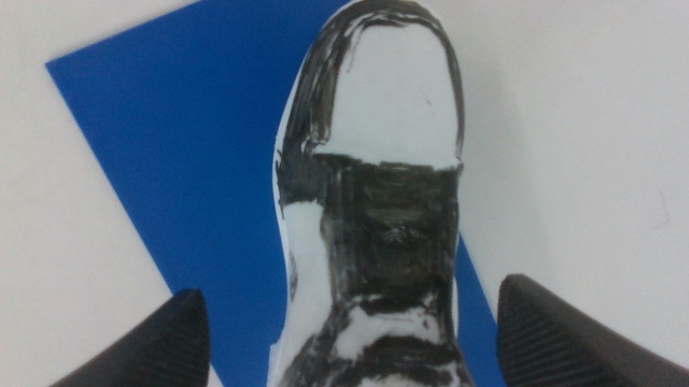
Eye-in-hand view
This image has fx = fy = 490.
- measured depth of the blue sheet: 14.9 cm
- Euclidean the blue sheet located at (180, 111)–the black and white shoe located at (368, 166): 6.9 cm
